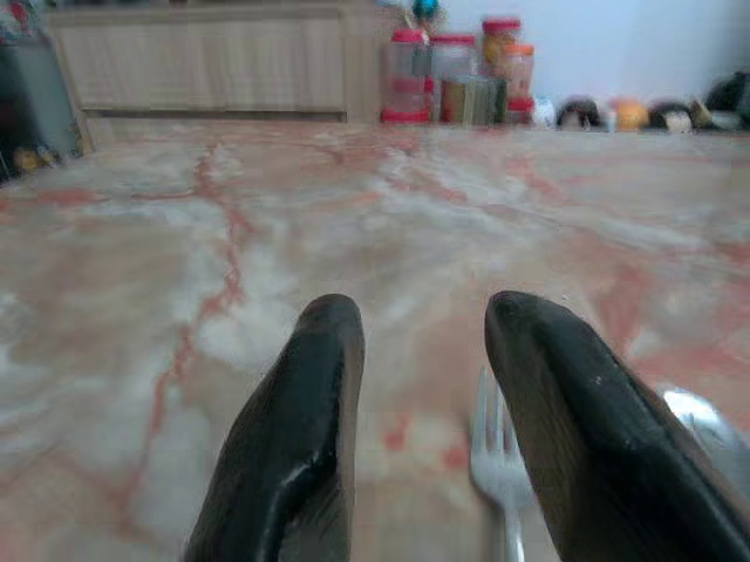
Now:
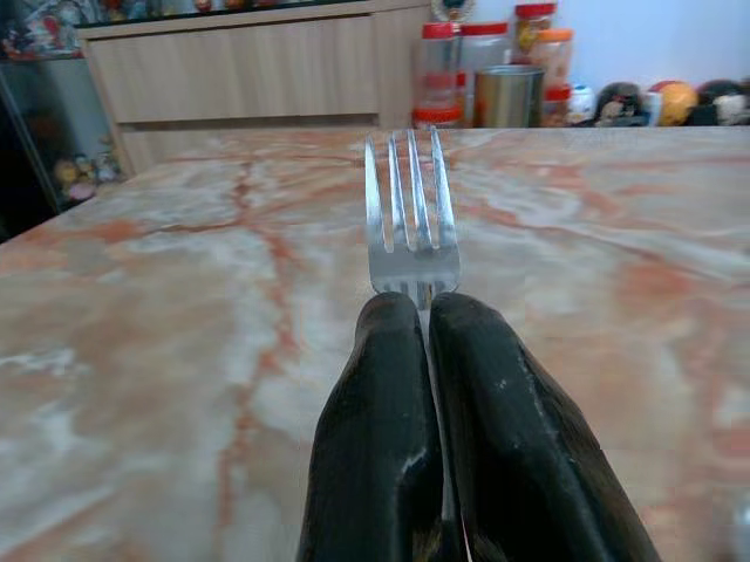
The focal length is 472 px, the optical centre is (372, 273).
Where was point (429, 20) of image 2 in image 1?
[399, 26]
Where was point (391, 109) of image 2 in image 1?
[359, 109]
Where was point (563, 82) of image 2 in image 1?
[526, 94]
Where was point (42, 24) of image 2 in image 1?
[9, 10]
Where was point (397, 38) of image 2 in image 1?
[367, 40]
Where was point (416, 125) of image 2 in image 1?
[382, 123]
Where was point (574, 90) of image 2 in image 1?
[536, 102]
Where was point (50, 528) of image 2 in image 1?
out of view
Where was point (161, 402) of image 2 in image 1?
[103, 336]
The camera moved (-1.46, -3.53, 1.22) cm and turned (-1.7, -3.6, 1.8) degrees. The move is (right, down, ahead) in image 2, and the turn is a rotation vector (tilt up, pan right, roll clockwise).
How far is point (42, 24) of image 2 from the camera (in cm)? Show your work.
Match in image 1: (9, 10)
Lens distortion: small
With the camera's turn undone = (9, 10) rotated by (1.7, 3.6, -1.8) degrees = (41, 15)
Parallax in y = 15 - 24 = -9 px, too small to triangulate
Estimated depth ~ 121.2 cm
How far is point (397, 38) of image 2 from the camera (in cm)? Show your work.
Match in image 1: (367, 40)
Lens distortion: small
With the camera's turn undone = (367, 40) rotated by (1.7, 3.6, -1.8) degrees = (389, 22)
Parallax in y = 22 - 38 = -16 px
Pixels from centre = 22 - 273 = -251 px
Depth = (focal length * move down - pixels from centre * move ahead) / parallax = (472 * (-3.53) - (-251) * 1.22) / (-16) = (-1666.16 - (-306.22)) / (-16) = -1359.94 / (-16) = 85.0 cm
